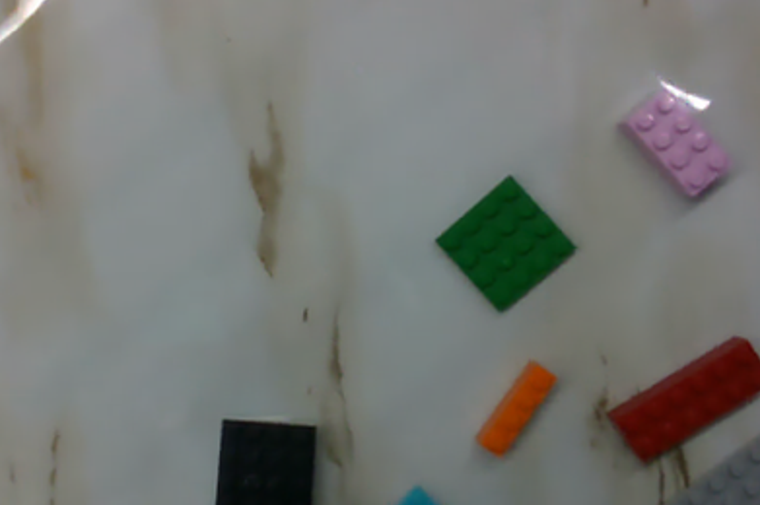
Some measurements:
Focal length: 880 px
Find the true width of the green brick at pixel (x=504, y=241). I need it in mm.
32
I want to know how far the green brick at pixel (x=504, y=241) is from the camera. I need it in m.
0.284
